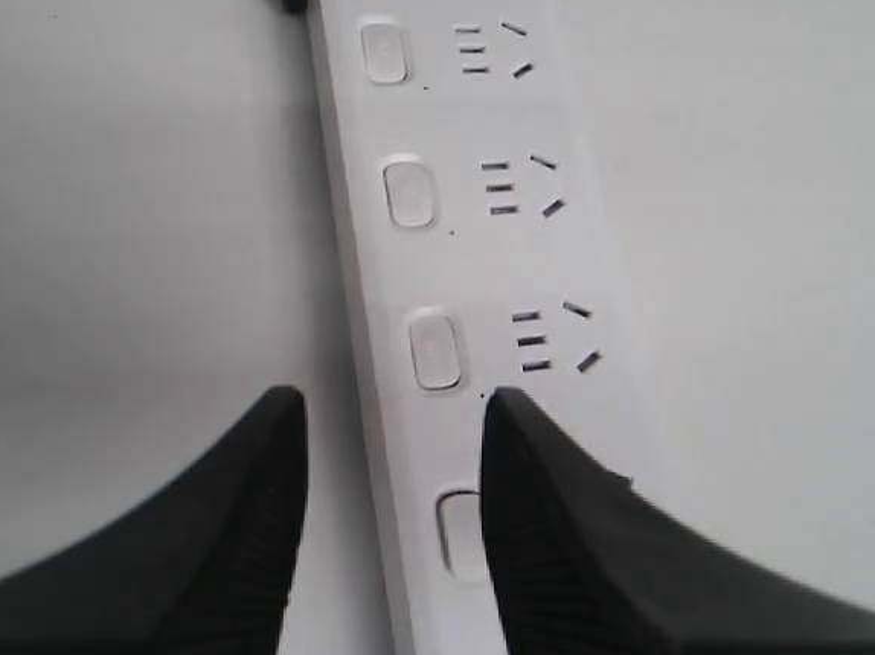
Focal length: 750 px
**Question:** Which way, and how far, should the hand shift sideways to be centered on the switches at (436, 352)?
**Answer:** right: 0.5 inches

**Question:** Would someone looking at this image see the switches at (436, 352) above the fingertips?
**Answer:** yes

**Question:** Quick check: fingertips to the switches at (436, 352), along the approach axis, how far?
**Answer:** 2.4 inches

